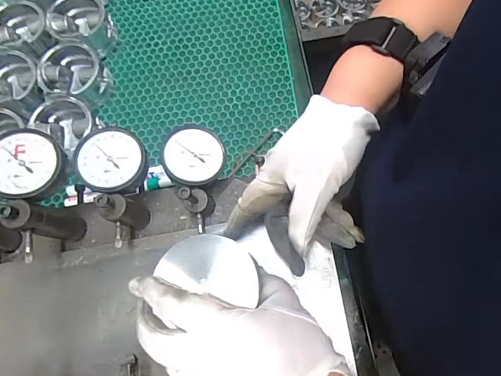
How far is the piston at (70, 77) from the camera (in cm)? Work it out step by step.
Opposite edges: (37, 78), (112, 78)
True span ≈ 10.1 cm
Span in the image = 112 - 37 = 75 px
Focal length ≈ 370 px
Distance from the camera = focal length · true span / span in the image = 370 · 10.1 / 75 = 49.8 cm
